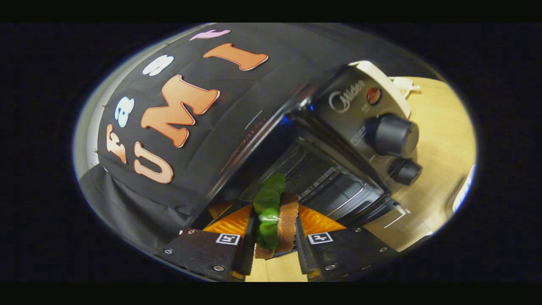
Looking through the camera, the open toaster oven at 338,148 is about 9.4 cm away.
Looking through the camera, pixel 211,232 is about 7.0 cm away.
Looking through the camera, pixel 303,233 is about 7.7 cm away.
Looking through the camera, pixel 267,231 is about 9.4 cm away.
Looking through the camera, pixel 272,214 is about 10.1 cm away.
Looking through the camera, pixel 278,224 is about 9.6 cm away.
